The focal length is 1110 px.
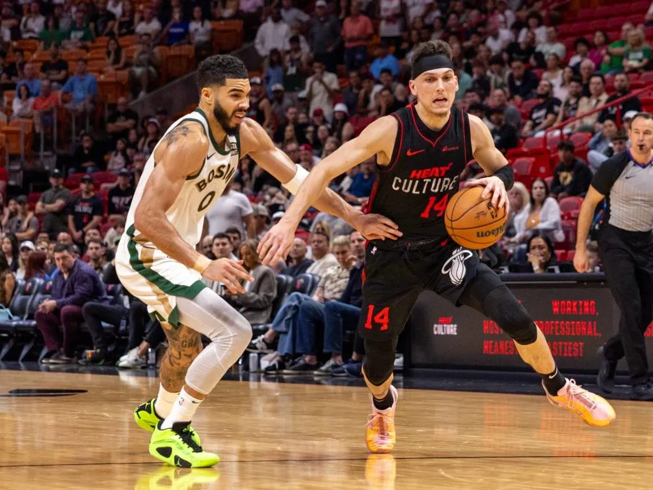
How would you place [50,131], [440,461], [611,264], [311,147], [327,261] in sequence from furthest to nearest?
1. [50,131]
2. [311,147]
3. [327,261]
4. [611,264]
5. [440,461]

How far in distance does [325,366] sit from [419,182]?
5.81 meters

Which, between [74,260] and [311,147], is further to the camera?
[311,147]

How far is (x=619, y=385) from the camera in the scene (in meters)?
9.05

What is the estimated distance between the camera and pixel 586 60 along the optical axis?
48.0ft

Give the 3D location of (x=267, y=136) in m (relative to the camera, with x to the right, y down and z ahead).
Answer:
(-0.28, -0.52, 5.35)

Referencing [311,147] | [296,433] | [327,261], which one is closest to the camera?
[296,433]

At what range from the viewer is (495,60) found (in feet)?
52.6

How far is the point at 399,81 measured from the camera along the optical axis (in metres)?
17.2

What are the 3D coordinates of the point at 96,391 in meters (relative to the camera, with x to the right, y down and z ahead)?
(-1.89, 1.20, 9.08)

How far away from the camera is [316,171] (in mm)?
4899

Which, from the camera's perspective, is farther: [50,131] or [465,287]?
[50,131]

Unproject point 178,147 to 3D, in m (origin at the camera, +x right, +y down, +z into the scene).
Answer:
(-0.64, -0.42, 4.77)

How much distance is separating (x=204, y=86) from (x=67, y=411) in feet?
10.4

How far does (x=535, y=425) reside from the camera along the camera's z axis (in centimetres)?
630

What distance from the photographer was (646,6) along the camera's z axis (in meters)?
16.9

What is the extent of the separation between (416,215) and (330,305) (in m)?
5.44

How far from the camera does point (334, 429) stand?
6254 millimetres

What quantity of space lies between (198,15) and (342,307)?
1215cm

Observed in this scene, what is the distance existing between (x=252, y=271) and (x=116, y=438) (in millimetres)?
5754

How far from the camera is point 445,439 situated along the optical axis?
18.7 feet

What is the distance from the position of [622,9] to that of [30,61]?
38.4 ft

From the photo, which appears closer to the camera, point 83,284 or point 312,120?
point 83,284
